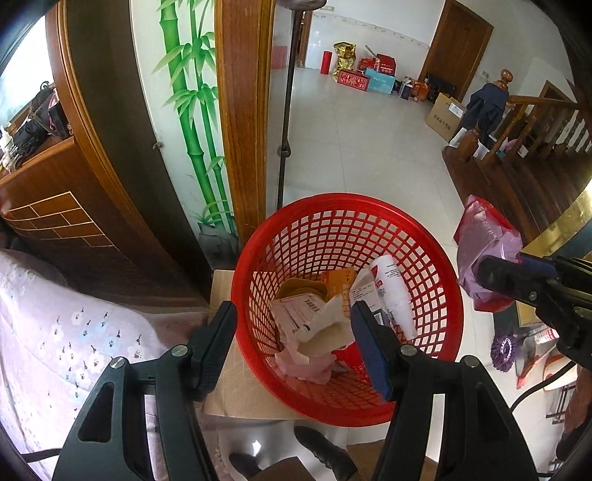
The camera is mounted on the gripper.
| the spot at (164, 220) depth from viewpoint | 466 mm |
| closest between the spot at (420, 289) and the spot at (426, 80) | The spot at (420, 289) |
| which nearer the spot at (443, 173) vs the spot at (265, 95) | The spot at (265, 95) |
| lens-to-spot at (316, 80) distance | 2435 mm |
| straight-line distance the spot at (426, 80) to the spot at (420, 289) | 4021 mm |
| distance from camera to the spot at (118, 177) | 277 mm |
